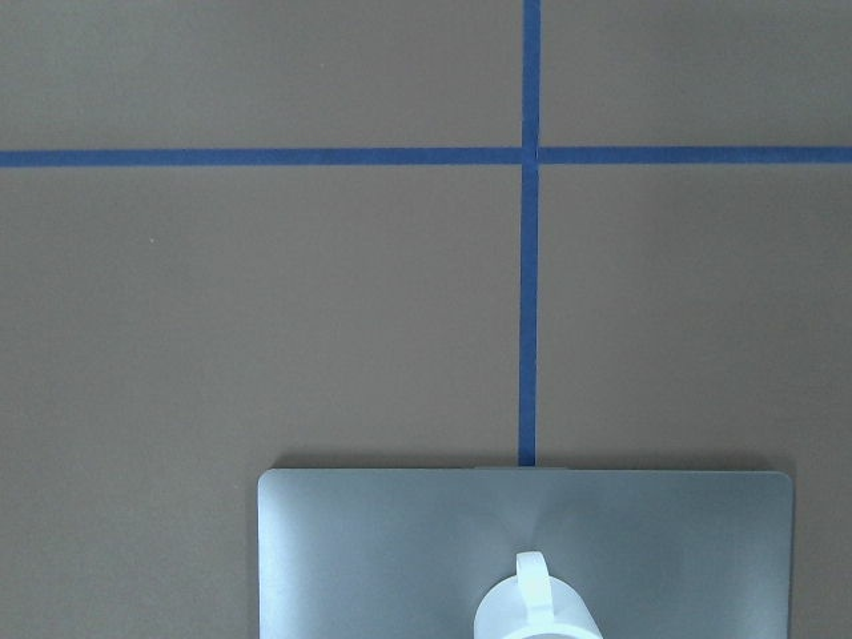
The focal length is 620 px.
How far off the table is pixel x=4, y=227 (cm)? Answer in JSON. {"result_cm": 0.0}
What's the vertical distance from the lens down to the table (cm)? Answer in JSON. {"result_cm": 36.1}
